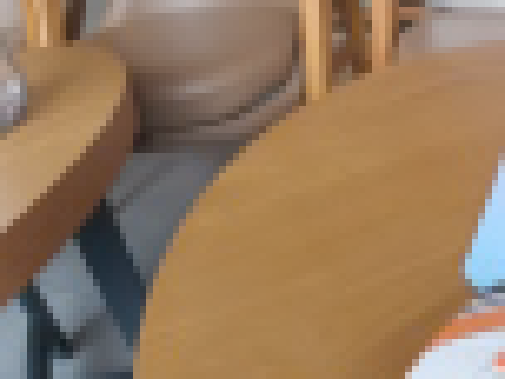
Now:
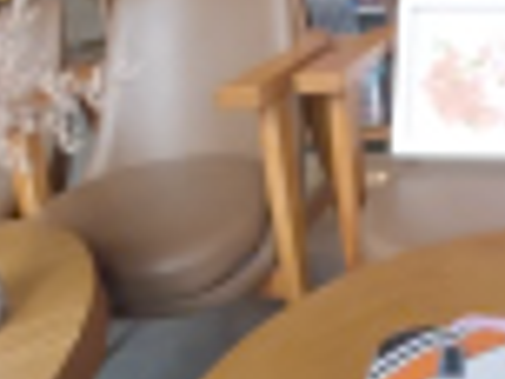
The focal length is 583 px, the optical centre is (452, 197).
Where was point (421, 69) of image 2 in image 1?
out of view
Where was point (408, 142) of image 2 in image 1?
out of view
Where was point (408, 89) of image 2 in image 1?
out of view
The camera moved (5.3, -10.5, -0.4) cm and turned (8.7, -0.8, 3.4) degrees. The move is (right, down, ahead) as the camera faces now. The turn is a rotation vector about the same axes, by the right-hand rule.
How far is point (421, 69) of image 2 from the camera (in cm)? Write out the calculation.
Same point in image 1: out of view, so can't triangulate
Depth by eye ~ 94.9 cm
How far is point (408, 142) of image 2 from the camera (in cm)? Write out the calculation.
Same point in image 1: out of view, so can't triangulate
Depth by eye ~ 93.3 cm
